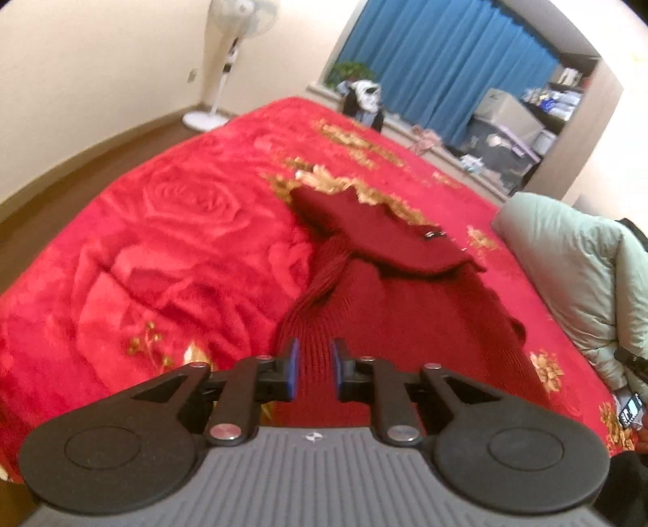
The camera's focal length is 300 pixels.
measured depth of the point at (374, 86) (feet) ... 6.1
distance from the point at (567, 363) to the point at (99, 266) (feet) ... 3.6
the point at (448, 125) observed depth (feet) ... 7.8
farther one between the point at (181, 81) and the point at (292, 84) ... point at (292, 84)
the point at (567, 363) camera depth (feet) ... 2.1
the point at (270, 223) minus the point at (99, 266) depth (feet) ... 0.6
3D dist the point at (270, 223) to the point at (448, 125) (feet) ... 8.6
